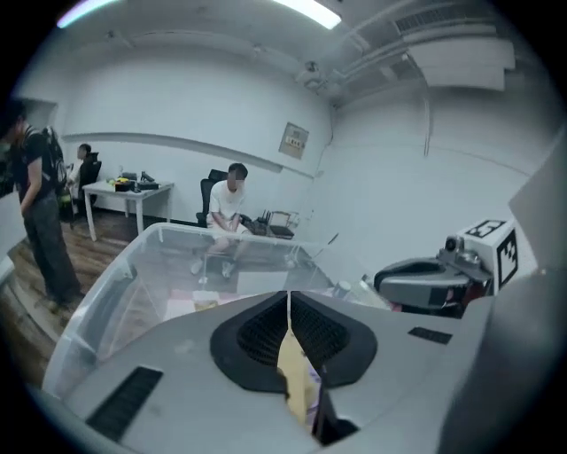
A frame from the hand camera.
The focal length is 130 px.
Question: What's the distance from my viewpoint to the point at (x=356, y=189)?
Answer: 1.7 meters

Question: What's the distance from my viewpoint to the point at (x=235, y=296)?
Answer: 0.4 meters

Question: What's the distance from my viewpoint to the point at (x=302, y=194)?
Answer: 2.6 meters

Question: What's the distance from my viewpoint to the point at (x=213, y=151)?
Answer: 1.8 meters

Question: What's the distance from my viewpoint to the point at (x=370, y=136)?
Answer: 1.5 meters

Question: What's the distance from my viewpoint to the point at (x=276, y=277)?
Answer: 0.4 meters

